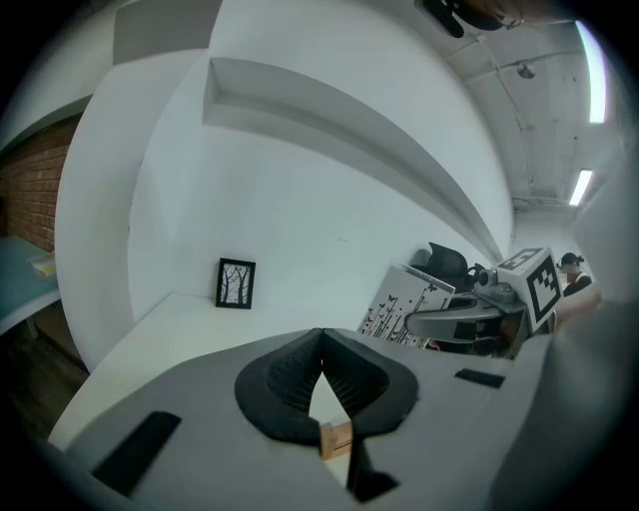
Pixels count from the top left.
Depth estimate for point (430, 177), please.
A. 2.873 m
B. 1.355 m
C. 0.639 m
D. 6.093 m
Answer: C
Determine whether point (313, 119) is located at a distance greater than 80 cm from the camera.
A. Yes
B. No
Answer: B
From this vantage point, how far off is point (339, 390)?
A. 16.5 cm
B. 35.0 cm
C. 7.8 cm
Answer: C
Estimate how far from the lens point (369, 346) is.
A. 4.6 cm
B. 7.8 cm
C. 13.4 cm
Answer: B
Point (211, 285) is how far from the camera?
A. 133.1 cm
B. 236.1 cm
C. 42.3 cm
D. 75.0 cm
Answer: C
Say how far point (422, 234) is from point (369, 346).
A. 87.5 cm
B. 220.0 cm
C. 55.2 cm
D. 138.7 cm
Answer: A
